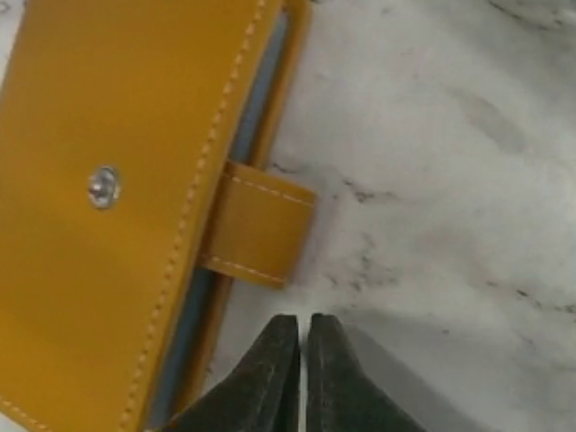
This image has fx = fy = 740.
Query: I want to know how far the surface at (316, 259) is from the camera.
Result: 15.8 cm
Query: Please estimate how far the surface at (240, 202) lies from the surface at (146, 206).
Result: 1.8 cm
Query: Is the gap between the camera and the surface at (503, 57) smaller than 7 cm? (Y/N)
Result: N
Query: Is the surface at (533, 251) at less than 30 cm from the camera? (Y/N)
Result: Y
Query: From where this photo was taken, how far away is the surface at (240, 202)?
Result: 14.5 cm
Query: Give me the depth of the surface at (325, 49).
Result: 16.3 cm
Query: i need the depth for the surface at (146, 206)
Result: 14.6 cm
